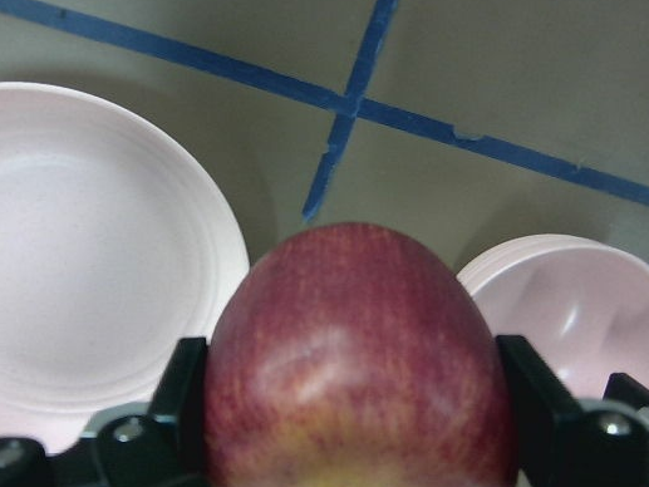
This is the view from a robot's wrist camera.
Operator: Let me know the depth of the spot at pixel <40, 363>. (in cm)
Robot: Approximately 31.7cm.
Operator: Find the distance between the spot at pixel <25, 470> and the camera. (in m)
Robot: It's 0.098m away.
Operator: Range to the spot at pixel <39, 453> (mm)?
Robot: Maybe 104mm.
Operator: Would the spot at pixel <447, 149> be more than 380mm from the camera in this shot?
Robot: No
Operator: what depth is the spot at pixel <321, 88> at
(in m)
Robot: It's roughly 0.281m from the lens.
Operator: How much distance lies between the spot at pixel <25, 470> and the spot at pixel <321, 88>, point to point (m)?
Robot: I'd say 0.221m.
